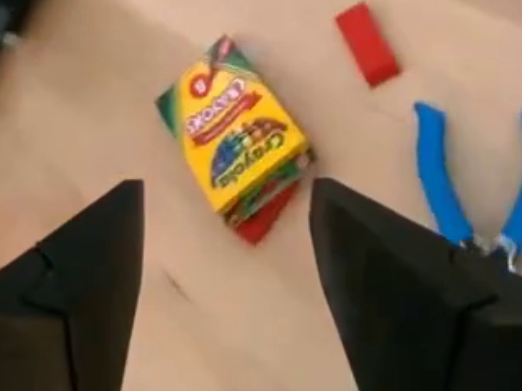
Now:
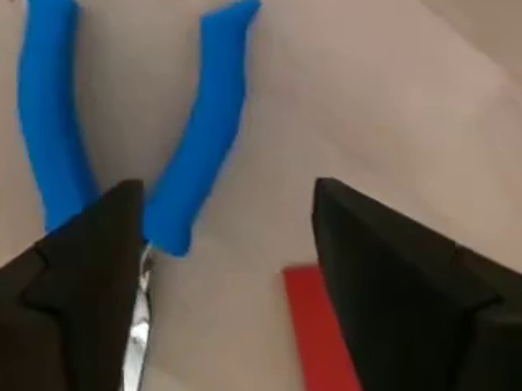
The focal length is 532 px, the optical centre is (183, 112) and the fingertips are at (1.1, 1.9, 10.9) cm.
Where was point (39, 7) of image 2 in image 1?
[424, 118]
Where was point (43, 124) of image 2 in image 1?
[434, 181]
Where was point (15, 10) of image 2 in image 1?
[407, 126]
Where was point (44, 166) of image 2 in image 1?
[438, 205]
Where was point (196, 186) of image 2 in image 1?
out of view
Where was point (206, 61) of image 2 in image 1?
out of view
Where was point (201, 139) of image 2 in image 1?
out of view
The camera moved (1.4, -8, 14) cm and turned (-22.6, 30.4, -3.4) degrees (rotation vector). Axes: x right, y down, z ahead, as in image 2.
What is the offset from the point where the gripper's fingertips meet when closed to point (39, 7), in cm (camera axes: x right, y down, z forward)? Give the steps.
Match in image 1: (424, 118)
Lens distortion: small
With the camera's turn undone = (424, 118) rotated by (22.6, -30.4, 3.4) degrees = (135, -92)
Parallax in y = -92 − 7 = -99 px
Pixels from centre = -92 − 112 = -204 px
Depth = (focal length × move down − pixels from centre × move ahead) / parallax = (532 × (-8) − (-204) × 14) / (-99) = (-4256 − (-2856)) / (-99) = -1400 / (-99) = 14.1 cm
Right of the camera = (x − centre x) × depth / focal length = (39 − 183) × 14.1 / 532 = -3.8 cm
Down from the camera = (y − centre y) × depth / focal length = (7 − 112) × 14.1 / 532 = -2.8 cm
From the fingertips = (right, down, depth) − fingertips = (-3.8, -2.8, 14.1) − (1.1, 1.9, 10.9) = (-4.9, -4.7, 3.2) cm
Is that point where the fingertips would close? no
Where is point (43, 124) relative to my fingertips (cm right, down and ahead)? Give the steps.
Match in image 1: (434, 181)
Lens distortion: small
With the camera's turn undone = (434, 181) rotated by (22.6, -30.4, 3.4) degrees = (136, -28)
Parallax in y = -28 − 124 = -152 px
Pixels from centre = -28 − 112 = -140 px
Depth = (focal length × move down − pixels from centre × move ahead) / parallax = (532 × (-8) − (-140) × 14) / (-152) = (-4256 − (-1960)) / (-152) = -2296 / (-152) = 15.1 cm
Right of the camera = (x − centre x) × depth / focal length = (43 − 183) × 15.1 / 532 = -4.0 cm
Down from the camera = (y − centre y) × depth / focal length = (124 − 112) × 15.1 / 532 = 0.3 cm
From the fingertips = (right, down, depth) − fingertips = (-4.0, 0.3, 15.1) − (1.1, 1.9, 10.9) = (-5.1, -1.6, 4.2) cm
Is that point where the fingertips would close? no
